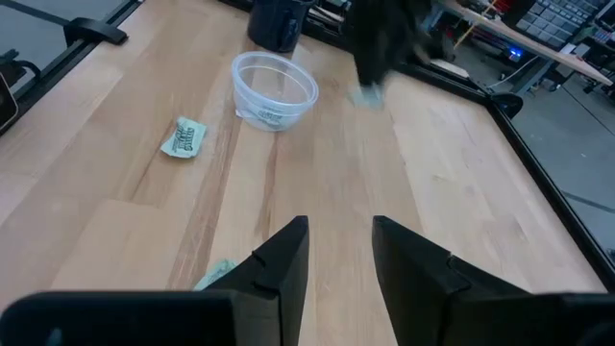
how far away is the pale green packet at (183, 145) from the camera in this shot
Answer:
31.4 cm
Could you tell me how far to the left or right the pale green packet at (183, 145) is from the fingers?
Answer:
left by 13.8 cm
